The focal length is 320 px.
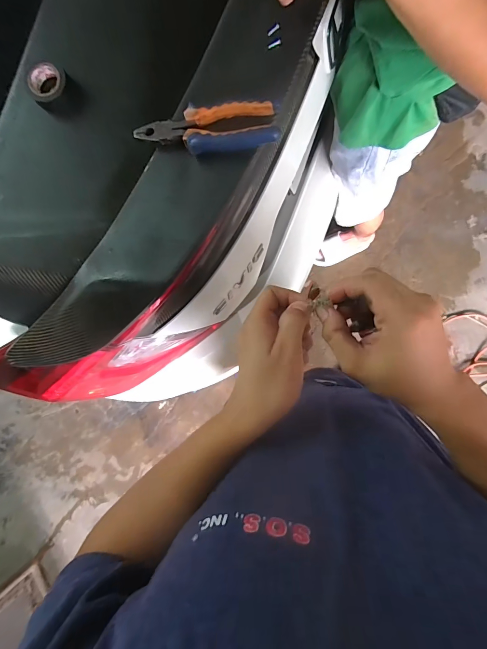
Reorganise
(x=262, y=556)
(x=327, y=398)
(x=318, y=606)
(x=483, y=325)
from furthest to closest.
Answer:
(x=483, y=325) → (x=327, y=398) → (x=262, y=556) → (x=318, y=606)

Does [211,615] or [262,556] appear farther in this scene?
[262,556]

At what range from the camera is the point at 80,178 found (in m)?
0.45

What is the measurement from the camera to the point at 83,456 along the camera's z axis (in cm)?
149.1

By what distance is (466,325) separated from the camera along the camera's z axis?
51.26 inches

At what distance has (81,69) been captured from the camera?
453mm

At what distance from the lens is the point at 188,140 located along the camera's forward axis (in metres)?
0.38

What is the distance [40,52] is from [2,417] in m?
1.70

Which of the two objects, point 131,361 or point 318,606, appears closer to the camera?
point 318,606

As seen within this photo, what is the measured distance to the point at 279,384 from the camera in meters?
0.28

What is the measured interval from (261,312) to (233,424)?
109mm

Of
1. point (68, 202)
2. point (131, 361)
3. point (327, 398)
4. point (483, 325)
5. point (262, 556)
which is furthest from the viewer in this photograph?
point (483, 325)

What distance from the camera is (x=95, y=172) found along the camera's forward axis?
0.46 meters

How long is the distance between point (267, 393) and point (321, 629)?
0.500 ft

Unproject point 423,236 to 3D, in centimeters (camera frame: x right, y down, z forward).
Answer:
(77.3, -37.7, 137.2)

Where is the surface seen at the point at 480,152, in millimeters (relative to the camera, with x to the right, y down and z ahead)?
(998, -724, 1340)

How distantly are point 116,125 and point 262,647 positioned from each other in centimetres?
56.2

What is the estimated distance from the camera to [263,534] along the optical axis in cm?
20.9

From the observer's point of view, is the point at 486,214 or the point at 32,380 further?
the point at 486,214

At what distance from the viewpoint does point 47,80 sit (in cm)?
44.1

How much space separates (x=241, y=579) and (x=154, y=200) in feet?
1.30

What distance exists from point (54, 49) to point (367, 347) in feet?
1.91

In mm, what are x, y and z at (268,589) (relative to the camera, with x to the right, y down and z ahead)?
(14, 149, 180)
